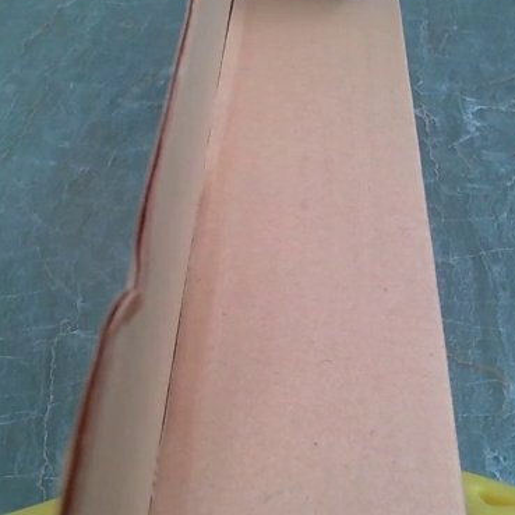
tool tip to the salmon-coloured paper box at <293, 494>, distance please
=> 1.1 in
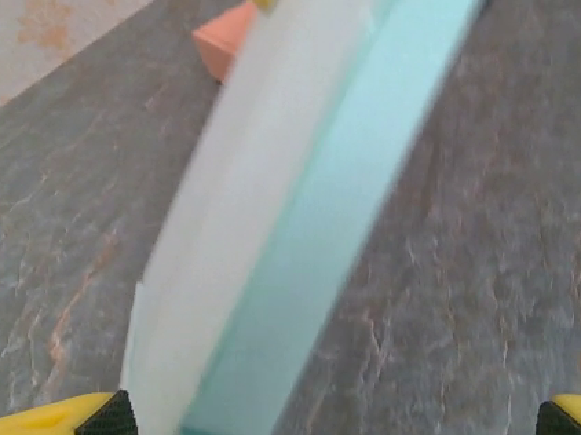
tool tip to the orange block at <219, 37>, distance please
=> 13.9 in
